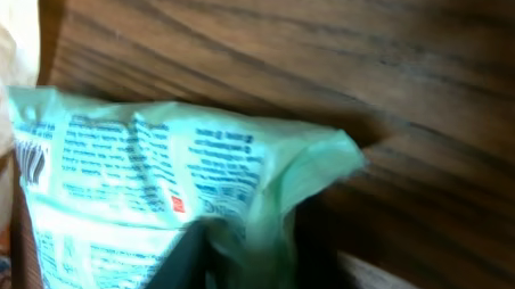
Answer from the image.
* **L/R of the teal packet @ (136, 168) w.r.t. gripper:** Left
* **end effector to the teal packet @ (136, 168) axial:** 0.015 m
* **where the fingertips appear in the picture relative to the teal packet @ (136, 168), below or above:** Below
